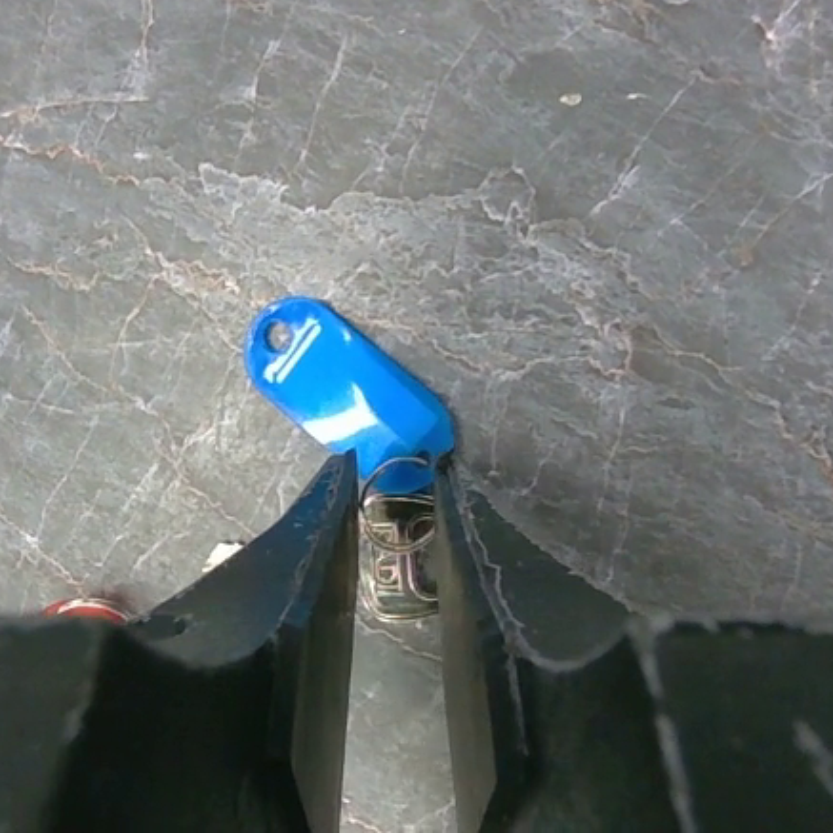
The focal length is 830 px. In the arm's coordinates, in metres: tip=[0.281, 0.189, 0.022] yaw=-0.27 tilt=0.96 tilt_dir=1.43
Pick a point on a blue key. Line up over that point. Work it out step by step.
Blue key: at (321, 370)
Spot straight below the gripper: (404, 468)
Offset right in the image: about -0.017 m
Offset up in the image: about 0.019 m
Image right, in the arm's axes = (cos(yaw), sin(yaw)) = (cos(-0.27), sin(-0.27)) = (0.964, -0.267)
Image up, in the arm's axes = (-sin(yaw), cos(yaw)) = (0.267, 0.964)
Move = offset right * image right + offset up * image up = -0.017 * (0.964, -0.267) + 0.019 * (0.267, 0.964) = (-0.011, 0.023) m
New position = tip + move = (0.281, 0.189) + (-0.011, 0.023) = (0.270, 0.212) m
Length of the move = sqrt((-0.011)^2 + 0.023^2) = 0.025 m
Lined up before moving (within 0.02 m)? 0.025 >= 0.02, so no
